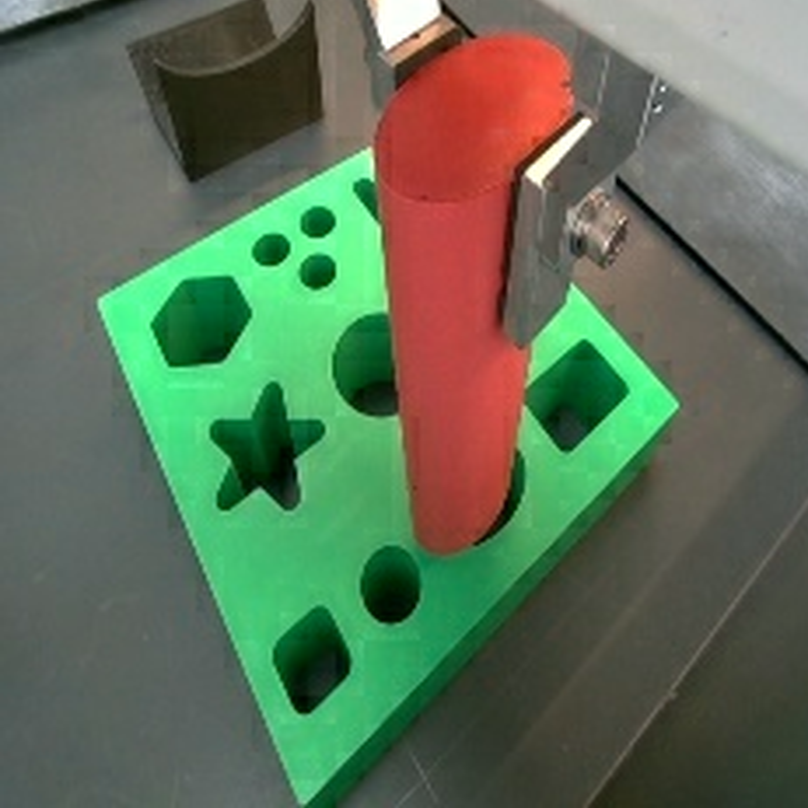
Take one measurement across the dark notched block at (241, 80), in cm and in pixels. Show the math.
Physical size ≈ 11.0 cm
Edges: (215, 14), (265, 141)
Size in the image = √((265 − 215)² + (141 − 14)²) = 136 px
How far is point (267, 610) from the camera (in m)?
0.23
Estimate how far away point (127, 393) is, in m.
0.34
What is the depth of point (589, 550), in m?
0.30
